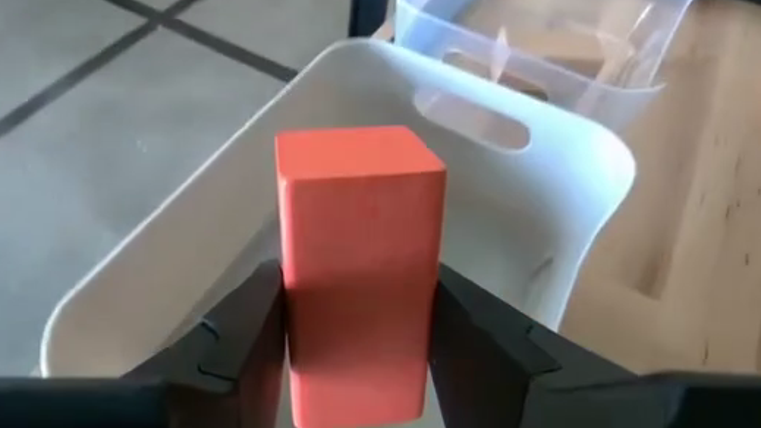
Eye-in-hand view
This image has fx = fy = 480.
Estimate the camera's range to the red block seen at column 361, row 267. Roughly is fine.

approximately 9 cm

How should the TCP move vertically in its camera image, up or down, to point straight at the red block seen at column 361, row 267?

up

